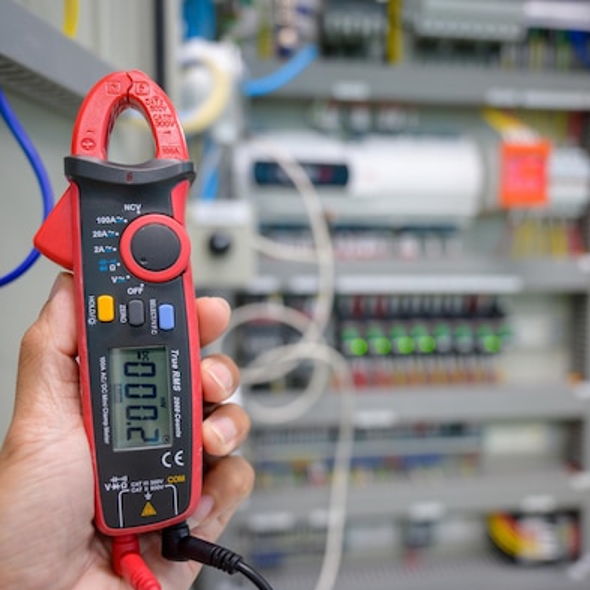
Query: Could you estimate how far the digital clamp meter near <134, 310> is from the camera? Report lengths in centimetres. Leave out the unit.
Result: 26.4
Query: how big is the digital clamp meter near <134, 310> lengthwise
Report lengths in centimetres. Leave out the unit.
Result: 17.3
